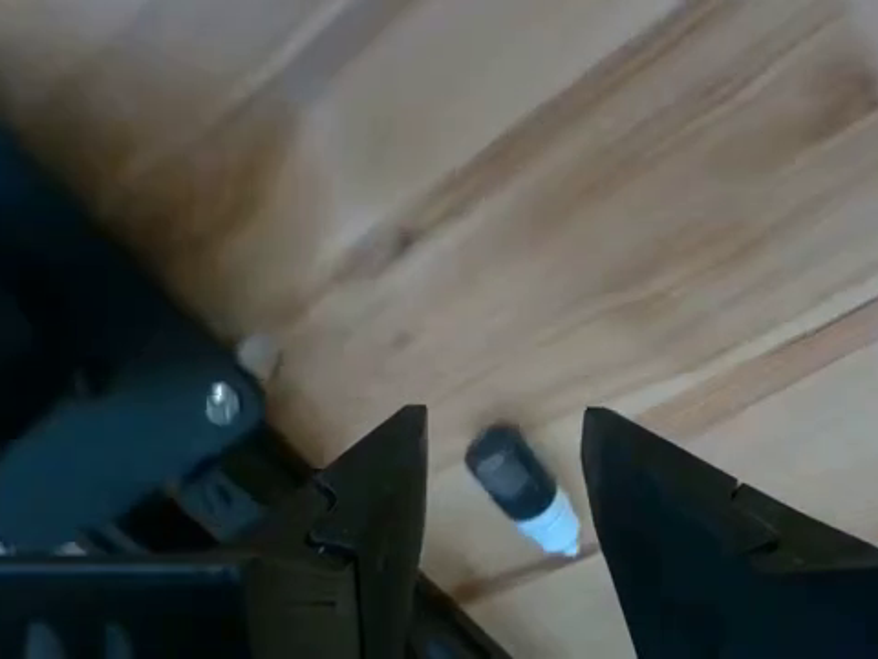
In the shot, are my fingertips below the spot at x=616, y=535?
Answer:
Nope.
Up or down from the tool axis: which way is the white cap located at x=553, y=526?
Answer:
It's down in the gripper's frame.
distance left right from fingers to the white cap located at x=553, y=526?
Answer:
Maybe 19 mm right.
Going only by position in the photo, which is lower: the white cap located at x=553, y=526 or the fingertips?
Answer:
The white cap located at x=553, y=526 is lower in the photo.
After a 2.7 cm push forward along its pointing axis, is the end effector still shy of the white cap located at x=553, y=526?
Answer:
yep
